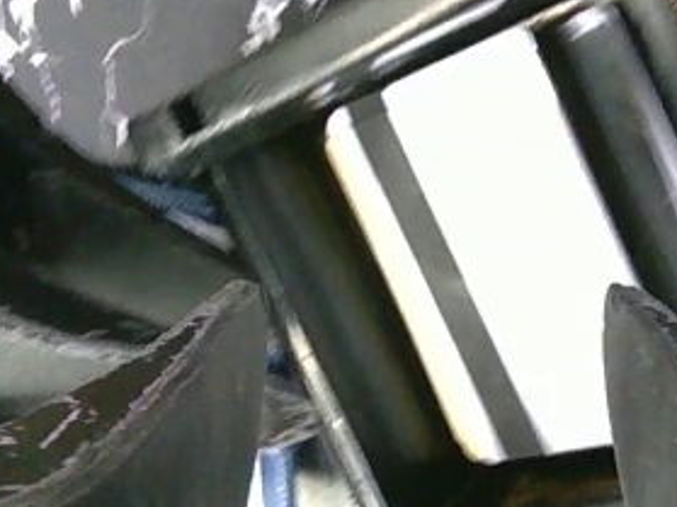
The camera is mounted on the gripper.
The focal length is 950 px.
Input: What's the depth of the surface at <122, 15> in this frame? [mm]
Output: 274 millimeters.
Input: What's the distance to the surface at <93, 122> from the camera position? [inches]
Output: 11.7 inches.
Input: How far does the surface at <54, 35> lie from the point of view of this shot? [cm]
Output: 29.3 centimeters.
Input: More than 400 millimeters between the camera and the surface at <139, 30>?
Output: No.
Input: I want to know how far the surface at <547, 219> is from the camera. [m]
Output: 0.197 meters.
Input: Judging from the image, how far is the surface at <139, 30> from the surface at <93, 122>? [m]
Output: 0.039 meters.
